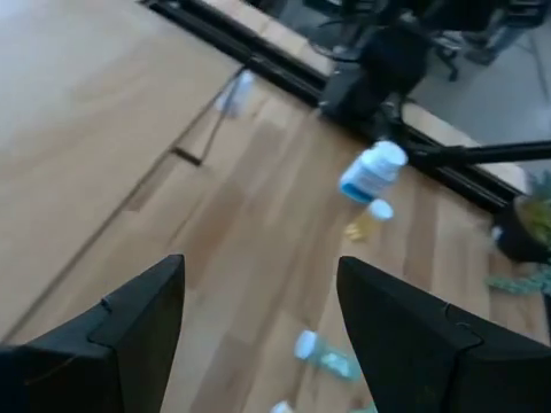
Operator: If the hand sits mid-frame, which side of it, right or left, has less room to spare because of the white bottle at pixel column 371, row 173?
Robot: right
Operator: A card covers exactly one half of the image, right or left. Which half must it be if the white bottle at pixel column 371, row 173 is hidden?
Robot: right
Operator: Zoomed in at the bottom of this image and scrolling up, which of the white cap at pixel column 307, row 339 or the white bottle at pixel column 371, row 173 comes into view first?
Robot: the white cap
